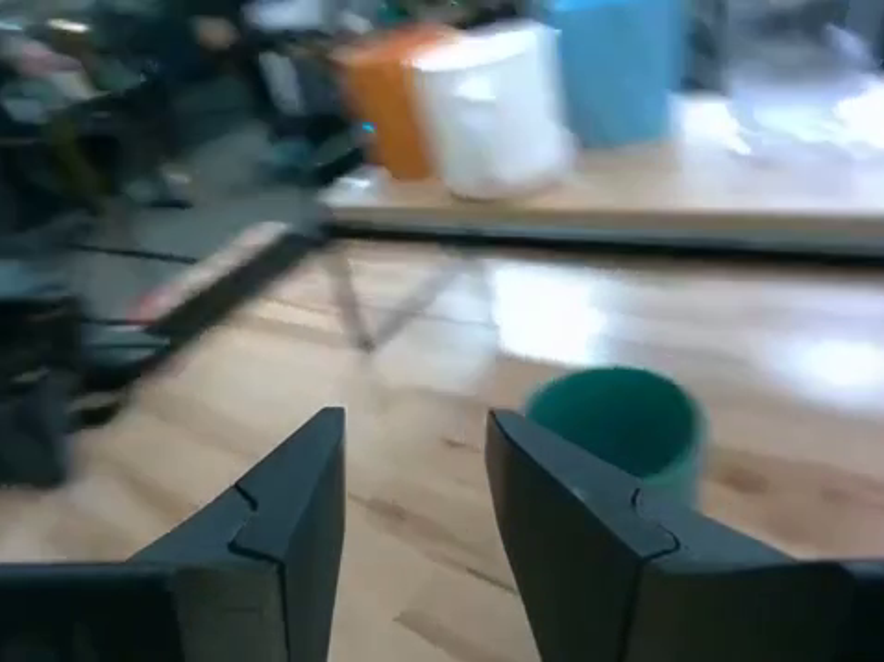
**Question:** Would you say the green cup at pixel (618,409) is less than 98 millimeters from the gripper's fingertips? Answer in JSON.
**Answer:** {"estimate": false}

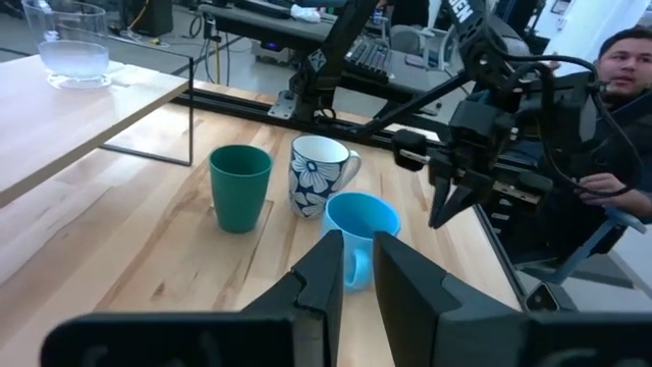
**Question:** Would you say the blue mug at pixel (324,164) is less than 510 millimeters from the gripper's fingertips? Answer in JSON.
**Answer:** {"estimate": true}

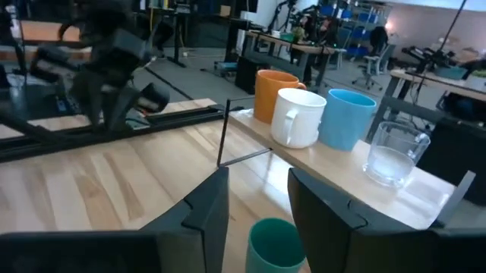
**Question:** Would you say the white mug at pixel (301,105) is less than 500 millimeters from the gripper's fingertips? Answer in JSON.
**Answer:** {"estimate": true}

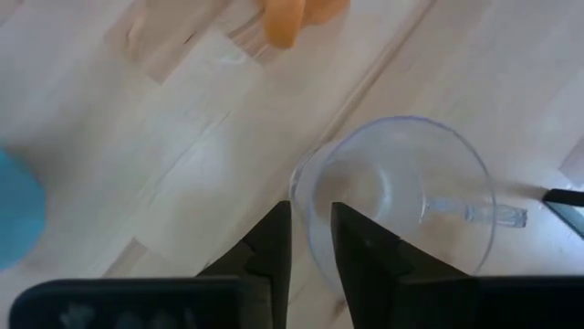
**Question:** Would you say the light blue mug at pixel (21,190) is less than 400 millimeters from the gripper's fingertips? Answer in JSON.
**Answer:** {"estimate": true}

